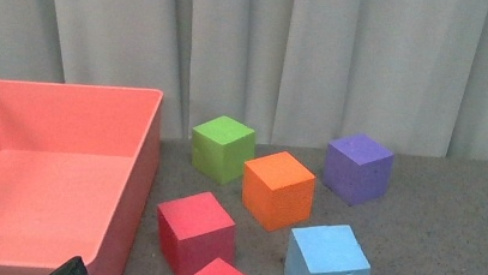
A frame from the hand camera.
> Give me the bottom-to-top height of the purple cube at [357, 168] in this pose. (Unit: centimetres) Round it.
6 centimetres
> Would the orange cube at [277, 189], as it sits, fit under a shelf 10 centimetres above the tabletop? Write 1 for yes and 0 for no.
1
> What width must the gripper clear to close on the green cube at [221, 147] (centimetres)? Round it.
8 centimetres
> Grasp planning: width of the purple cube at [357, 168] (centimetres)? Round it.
9 centimetres
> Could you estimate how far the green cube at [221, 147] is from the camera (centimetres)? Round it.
60 centimetres
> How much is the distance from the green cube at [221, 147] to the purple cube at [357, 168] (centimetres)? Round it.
17 centimetres
